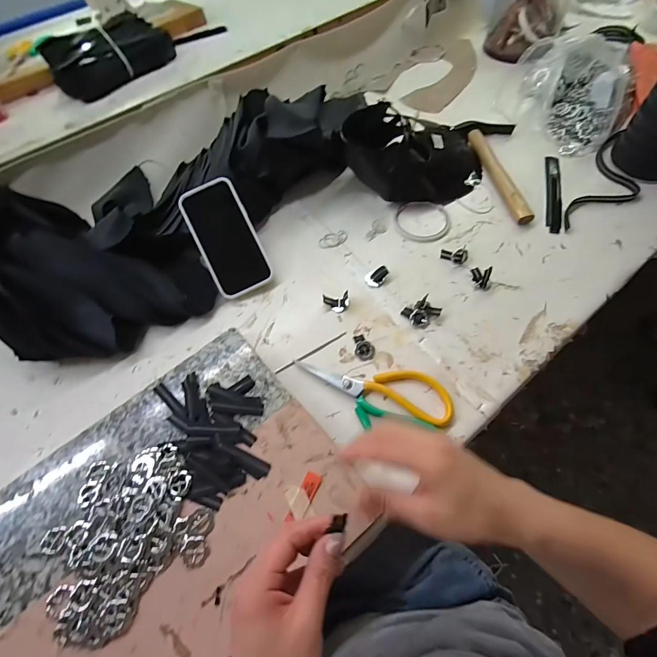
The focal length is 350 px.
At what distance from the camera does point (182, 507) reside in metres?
0.35

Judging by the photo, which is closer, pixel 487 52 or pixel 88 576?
pixel 88 576

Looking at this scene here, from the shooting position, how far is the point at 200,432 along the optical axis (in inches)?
14.75

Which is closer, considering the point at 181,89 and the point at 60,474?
the point at 60,474

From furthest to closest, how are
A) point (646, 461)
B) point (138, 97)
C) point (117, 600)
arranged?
point (646, 461) → point (138, 97) → point (117, 600)

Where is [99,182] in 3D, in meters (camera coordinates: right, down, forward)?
(-0.401, -0.256, 0.602)

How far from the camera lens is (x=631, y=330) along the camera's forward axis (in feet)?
3.77

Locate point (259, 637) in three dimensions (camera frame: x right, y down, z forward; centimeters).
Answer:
(-4.5, 20.0, 22.6)

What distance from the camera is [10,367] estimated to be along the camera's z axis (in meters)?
0.46

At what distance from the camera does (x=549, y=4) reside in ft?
2.33

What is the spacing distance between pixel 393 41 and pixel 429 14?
0.10m

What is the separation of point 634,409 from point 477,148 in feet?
3.23

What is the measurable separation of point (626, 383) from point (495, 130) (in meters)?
0.94

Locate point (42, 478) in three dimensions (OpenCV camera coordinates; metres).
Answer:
(-0.307, 0.161, 0.371)

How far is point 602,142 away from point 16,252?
90.2 centimetres

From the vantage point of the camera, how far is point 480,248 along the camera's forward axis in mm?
514

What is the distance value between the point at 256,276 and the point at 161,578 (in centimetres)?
35.5

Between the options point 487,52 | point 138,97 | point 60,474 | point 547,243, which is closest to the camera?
point 60,474

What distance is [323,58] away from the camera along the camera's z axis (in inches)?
28.51

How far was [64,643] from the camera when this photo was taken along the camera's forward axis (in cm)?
30.1

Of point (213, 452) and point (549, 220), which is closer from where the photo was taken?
point (213, 452)

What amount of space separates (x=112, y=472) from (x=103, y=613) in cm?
12.0

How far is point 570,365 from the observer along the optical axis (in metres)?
1.12
